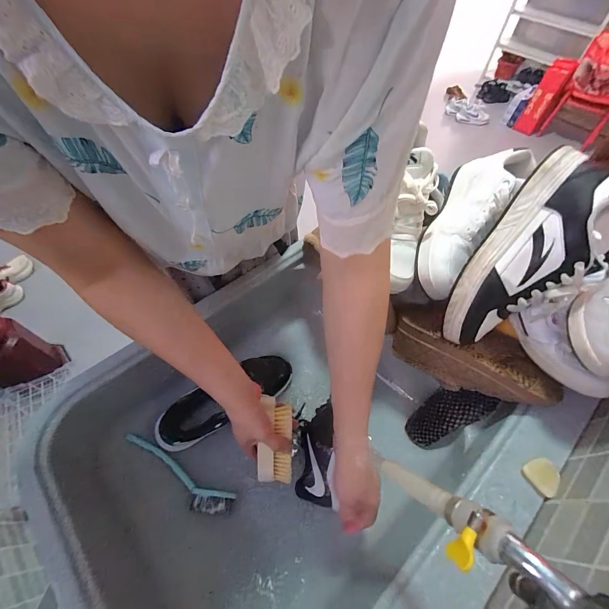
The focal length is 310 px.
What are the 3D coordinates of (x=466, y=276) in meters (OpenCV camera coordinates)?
(0.218, -0.037, 0.412)

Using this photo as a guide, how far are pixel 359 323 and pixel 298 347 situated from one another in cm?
34.7

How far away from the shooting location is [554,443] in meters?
0.440

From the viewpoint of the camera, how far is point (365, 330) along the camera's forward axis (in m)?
0.355

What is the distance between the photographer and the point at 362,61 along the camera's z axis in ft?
0.646

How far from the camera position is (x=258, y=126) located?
0.805ft

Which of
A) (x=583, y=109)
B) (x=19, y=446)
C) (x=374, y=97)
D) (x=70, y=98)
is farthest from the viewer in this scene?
(x=583, y=109)

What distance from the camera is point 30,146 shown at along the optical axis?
0.211 metres

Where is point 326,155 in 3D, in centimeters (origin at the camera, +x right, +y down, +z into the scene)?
(1.8, -12.3, 25.3)

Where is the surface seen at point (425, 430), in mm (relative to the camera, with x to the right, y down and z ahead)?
(222, 230, 560)

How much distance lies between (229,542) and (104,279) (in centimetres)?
46.8

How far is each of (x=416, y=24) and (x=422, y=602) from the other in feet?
1.724

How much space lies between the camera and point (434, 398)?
0.558 m

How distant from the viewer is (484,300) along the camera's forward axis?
16.32 inches

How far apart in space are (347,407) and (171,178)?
312 millimetres

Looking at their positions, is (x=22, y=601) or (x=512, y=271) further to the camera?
(x=22, y=601)

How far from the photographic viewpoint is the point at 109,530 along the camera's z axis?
456mm

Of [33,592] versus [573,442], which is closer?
[573,442]

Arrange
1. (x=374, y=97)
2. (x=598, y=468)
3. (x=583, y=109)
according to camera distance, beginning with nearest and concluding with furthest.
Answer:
(x=374, y=97)
(x=598, y=468)
(x=583, y=109)

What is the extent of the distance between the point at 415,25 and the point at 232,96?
120 mm

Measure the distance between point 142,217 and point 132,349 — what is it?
293mm

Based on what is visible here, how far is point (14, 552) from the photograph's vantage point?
812 millimetres

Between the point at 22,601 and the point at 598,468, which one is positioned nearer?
the point at 598,468
